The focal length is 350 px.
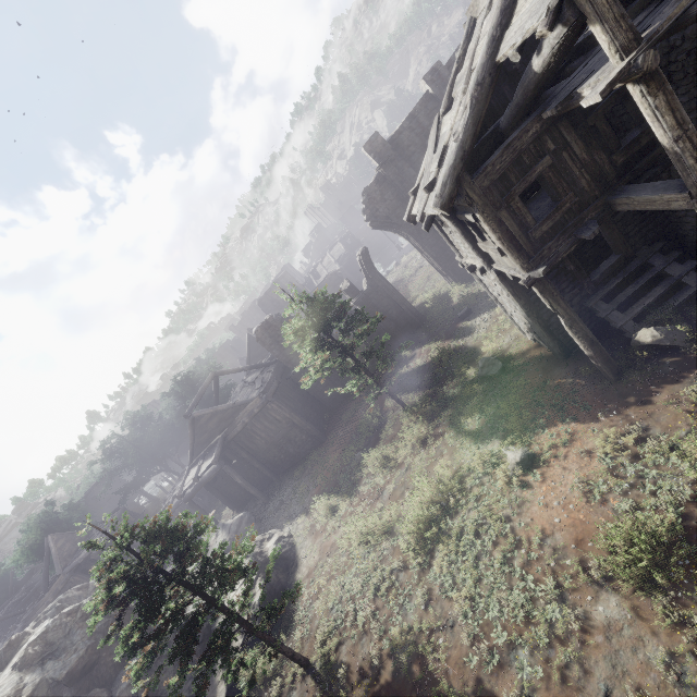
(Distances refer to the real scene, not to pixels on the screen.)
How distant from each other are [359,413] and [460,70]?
17.8m

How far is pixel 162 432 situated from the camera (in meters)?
46.5

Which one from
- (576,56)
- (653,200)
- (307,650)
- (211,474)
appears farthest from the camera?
(211,474)

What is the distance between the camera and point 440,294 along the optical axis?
27.2m

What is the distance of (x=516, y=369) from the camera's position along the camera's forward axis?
14.2m

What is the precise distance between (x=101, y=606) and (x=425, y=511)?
31.4ft

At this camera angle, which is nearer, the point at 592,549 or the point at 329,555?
the point at 592,549

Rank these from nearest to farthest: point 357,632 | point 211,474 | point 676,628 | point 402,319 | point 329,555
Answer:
1. point 676,628
2. point 357,632
3. point 329,555
4. point 211,474
5. point 402,319

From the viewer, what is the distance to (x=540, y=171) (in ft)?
27.8

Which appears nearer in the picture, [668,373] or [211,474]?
[668,373]

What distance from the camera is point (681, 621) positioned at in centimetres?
605

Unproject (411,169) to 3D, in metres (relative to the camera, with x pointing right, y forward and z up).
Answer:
(4.05, 22.52, 11.57)

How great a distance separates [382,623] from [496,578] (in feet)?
12.9

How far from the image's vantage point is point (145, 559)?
935 centimetres

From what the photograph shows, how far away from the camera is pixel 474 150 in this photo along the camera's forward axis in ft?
33.7

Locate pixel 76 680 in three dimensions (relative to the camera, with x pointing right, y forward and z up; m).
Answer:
(-9.87, 12.66, -12.04)

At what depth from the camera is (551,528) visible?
8.77 meters

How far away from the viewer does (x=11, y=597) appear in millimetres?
52094

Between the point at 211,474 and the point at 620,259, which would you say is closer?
the point at 620,259

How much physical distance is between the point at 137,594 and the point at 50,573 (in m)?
49.1

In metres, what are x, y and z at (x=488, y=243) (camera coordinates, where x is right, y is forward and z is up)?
(4.19, 10.45, 3.15)

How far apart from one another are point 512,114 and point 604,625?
38.0 feet

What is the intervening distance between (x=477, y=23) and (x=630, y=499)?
1328cm
